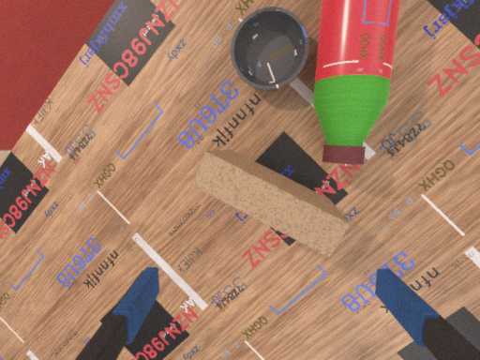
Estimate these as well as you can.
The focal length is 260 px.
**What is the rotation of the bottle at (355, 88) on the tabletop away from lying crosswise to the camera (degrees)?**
87 degrees

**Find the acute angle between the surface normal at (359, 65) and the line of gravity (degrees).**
2 degrees

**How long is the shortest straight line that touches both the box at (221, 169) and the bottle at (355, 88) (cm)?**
2.6 centimeters

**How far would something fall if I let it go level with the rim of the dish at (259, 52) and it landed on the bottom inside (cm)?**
1.8 centimeters

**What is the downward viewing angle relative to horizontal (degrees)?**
78 degrees

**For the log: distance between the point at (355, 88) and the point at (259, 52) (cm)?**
9.4 centimeters

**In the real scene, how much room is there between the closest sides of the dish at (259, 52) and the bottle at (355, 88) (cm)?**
0.6 centimeters

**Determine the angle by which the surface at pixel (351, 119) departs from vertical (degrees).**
66 degrees

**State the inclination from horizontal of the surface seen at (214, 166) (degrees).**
0 degrees

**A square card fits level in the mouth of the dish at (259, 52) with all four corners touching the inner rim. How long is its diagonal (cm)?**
5.6 centimeters

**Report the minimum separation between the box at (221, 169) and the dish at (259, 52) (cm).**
5.6 centimeters

